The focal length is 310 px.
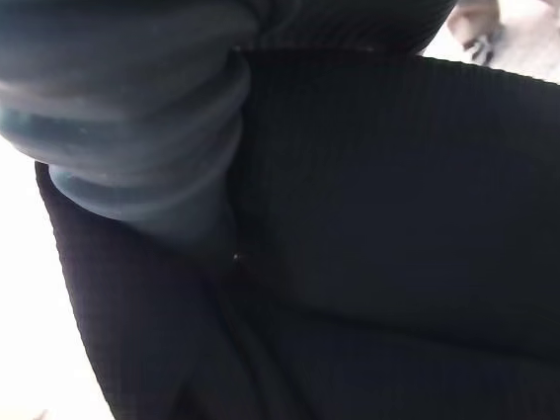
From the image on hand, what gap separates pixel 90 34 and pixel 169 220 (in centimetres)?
3.9

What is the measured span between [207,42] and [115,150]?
27mm

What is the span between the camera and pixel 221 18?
51mm

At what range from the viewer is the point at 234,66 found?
6.4 cm

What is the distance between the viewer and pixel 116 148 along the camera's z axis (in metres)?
0.060

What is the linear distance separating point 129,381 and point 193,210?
0.042m

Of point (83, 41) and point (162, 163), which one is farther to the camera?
point (162, 163)

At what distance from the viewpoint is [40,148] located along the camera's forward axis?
0.196ft

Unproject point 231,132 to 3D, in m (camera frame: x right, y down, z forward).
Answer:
(-0.011, -0.018, 0.073)

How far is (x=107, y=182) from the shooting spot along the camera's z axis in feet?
0.220

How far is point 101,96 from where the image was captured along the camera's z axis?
0.051 m

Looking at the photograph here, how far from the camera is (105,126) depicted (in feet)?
0.187

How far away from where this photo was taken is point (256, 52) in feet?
0.257

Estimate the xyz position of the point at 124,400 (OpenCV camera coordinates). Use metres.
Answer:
(-0.036, 0.044, 0.067)

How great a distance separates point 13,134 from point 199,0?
0.044 metres

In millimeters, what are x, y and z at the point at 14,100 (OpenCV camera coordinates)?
(-44, -18, 51)

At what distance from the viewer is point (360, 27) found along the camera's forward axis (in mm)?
76

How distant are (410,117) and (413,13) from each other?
0.022 metres

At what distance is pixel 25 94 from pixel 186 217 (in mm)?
36

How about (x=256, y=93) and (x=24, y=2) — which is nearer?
(x=24, y=2)
